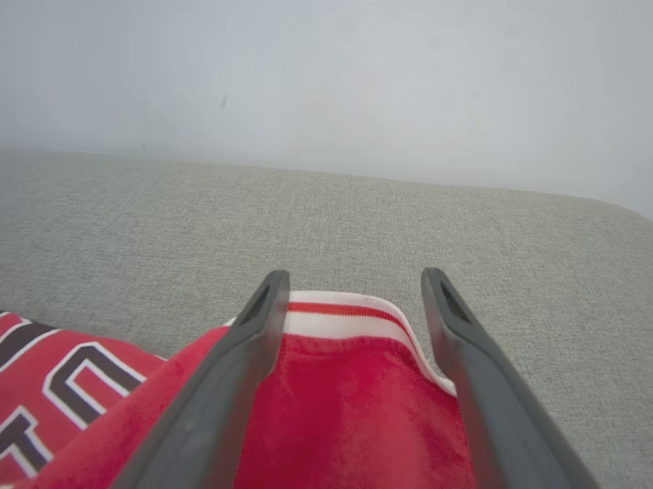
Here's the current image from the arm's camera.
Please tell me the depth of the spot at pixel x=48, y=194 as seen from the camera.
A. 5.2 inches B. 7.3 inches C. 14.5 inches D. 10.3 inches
D
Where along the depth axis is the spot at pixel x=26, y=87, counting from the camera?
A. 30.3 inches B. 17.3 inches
B
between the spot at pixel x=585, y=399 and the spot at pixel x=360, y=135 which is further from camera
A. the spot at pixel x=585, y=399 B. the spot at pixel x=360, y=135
B
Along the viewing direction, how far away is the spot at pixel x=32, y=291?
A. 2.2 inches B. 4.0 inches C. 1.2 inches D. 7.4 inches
D
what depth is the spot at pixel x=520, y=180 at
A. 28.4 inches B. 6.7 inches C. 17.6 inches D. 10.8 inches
C
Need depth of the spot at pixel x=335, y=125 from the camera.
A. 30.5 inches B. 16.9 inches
B
